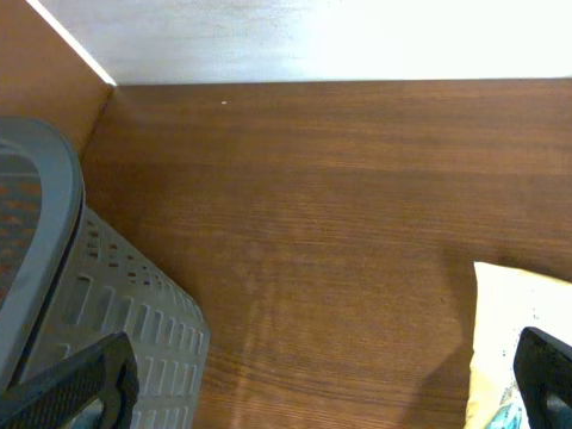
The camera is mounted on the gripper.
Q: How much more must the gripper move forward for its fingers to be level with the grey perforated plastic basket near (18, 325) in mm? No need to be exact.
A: Approximately 54 millimetres.
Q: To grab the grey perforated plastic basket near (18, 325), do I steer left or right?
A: Left.
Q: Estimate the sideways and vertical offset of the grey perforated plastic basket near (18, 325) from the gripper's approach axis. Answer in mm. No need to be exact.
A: Left: 130 millimetres, down: 41 millimetres.
